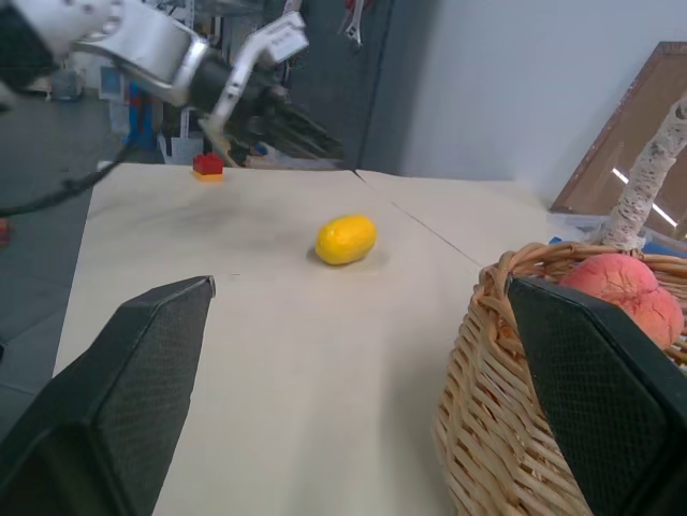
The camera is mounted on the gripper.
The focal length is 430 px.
toward the yellow fruit seen at x=347, y=239, the camera-relative depth direction for the tan woven wicker basket seen at x=505, y=462: farther
Carrying the tan woven wicker basket seen at x=505, y=462 to the yellow fruit seen at x=347, y=239 means a horizontal move to the left in the frame.
The vertical direction in the picture that takes the yellow fruit seen at x=347, y=239 to the tan woven wicker basket seen at x=505, y=462 is down.
